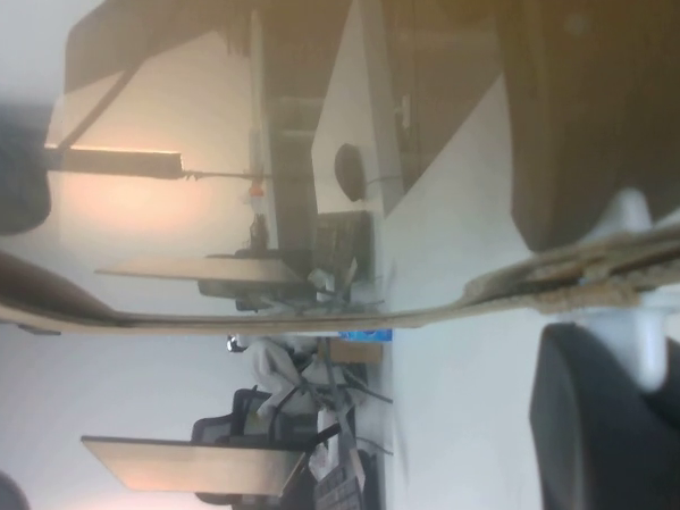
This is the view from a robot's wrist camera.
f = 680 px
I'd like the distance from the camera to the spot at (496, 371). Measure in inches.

I'd say 23.0 in.

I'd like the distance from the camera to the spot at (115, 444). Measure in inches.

I'd say 39.0 in.

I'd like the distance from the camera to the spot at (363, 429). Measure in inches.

I'd say 44.2 in.

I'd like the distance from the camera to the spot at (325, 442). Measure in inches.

I'd say 51.6 in.

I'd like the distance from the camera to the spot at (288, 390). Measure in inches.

I'd say 43.5 in.

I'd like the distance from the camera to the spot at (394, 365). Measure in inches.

I'd say 36.5 in.

